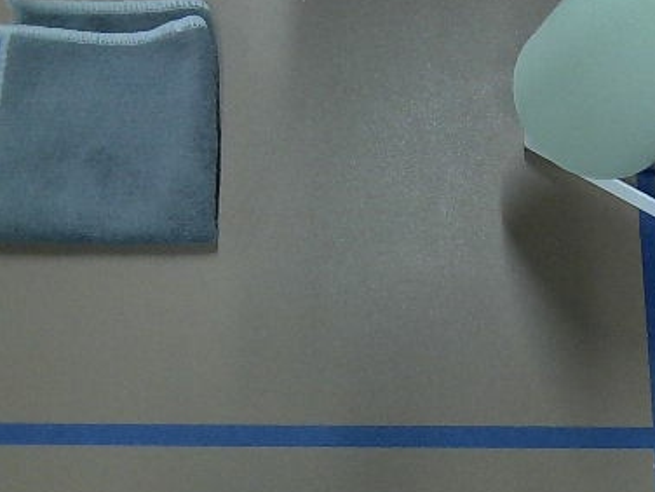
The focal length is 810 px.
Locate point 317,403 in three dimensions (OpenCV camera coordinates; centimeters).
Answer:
(-0.5, 7.5, 38.2)

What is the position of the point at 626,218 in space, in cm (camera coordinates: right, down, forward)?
(15.0, -1.4, 39.4)

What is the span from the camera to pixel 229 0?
1.507 ft

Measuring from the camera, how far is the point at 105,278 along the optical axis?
1.360 feet

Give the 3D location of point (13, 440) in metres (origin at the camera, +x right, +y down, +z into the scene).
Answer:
(-0.147, 0.092, 0.393)

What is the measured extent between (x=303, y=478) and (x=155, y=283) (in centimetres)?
12.2

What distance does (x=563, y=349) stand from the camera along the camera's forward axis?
376 mm

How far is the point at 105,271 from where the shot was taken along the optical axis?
1.363 ft

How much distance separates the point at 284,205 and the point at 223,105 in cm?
6.6

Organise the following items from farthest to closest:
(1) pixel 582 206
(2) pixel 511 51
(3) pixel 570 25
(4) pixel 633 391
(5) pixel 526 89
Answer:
(2) pixel 511 51
(1) pixel 582 206
(4) pixel 633 391
(5) pixel 526 89
(3) pixel 570 25

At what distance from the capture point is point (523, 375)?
14.74 inches

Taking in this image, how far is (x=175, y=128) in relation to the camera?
42.3 centimetres

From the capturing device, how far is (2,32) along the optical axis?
44.8cm

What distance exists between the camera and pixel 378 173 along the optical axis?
417 mm

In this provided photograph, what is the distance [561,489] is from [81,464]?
0.733ft

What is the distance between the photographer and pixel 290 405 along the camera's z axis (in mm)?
383

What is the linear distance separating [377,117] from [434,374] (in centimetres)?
13.9

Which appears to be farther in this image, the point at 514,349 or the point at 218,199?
the point at 218,199

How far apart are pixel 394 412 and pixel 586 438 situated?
9.1cm

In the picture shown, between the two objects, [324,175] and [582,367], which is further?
[324,175]

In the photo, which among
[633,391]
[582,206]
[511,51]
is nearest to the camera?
[633,391]

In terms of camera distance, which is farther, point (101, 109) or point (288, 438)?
point (101, 109)

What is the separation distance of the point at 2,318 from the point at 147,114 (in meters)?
0.124
